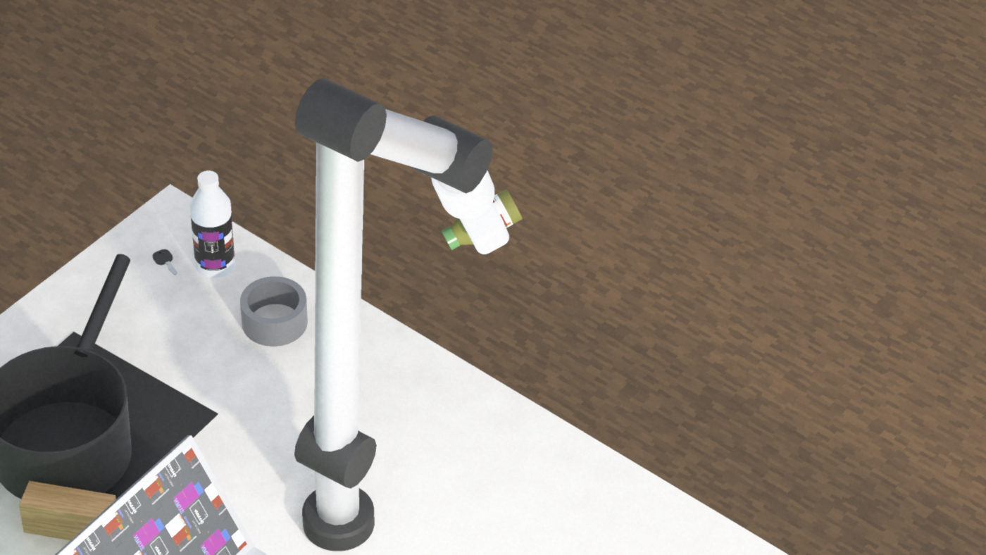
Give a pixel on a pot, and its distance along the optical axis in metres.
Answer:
(66, 410), 3.896 metres

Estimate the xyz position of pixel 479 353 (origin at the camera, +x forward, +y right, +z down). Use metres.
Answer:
(5.164, -0.026, 0.143)

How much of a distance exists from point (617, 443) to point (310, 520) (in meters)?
1.37

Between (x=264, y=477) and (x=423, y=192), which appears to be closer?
(x=264, y=477)

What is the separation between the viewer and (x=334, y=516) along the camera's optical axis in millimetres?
3704

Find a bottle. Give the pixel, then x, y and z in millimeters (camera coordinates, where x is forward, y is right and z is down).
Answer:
(212,228), at (4022, -413, -72)

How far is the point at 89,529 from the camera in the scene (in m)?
3.54

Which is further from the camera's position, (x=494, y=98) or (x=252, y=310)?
(x=494, y=98)

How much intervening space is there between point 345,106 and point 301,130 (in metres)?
0.07

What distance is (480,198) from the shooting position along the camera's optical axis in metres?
3.59

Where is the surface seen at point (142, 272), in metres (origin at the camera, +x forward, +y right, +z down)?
(4.101, -0.526, -0.007)

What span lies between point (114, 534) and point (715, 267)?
203.0cm

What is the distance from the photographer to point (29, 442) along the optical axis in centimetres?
385.3

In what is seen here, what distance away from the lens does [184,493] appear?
3640mm

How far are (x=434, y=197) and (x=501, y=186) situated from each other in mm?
138

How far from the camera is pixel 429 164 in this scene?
3.43 meters

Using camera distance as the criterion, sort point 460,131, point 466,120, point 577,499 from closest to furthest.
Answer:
point 460,131
point 577,499
point 466,120

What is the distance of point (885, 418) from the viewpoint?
5.06 m

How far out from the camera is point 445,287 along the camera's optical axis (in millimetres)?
5286
